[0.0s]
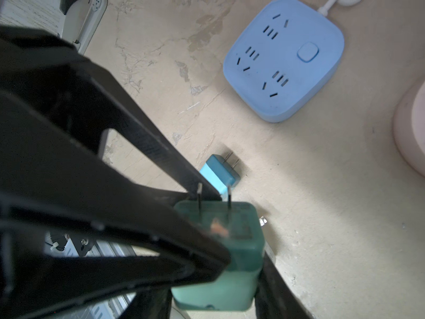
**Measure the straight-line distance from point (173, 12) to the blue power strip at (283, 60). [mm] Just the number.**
214

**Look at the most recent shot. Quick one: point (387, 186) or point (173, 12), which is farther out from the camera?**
point (173, 12)

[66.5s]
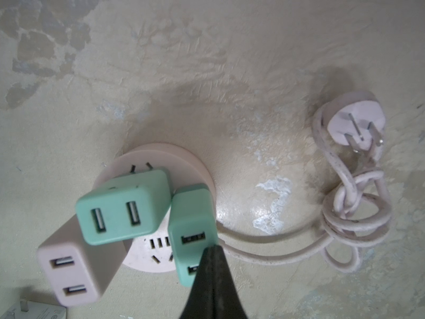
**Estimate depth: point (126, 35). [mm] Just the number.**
140

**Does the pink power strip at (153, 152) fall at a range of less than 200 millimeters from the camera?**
Yes.

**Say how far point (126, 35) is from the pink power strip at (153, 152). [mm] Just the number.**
89

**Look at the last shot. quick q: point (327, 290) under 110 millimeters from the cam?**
No.

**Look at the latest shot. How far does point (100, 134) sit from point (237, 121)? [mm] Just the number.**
121

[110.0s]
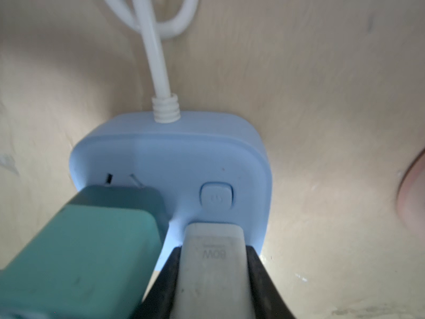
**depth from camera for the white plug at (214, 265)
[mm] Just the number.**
79

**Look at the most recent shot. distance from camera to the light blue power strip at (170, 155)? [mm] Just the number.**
80

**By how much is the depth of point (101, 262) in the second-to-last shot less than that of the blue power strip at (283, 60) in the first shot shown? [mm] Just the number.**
67

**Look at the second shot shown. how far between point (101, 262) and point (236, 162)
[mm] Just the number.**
119

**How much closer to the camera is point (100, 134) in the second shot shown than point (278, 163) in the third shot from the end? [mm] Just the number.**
42

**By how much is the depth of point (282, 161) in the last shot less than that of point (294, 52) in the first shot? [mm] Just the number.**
65

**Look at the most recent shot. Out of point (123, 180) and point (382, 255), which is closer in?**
point (123, 180)

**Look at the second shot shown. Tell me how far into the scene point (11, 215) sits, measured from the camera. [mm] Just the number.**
177

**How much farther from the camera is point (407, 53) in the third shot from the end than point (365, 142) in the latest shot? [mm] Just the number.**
63

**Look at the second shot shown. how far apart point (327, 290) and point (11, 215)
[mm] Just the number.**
339

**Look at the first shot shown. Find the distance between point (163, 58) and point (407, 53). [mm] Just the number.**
290

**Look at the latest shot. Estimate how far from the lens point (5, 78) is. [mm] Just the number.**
97

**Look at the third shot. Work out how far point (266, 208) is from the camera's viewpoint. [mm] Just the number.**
93

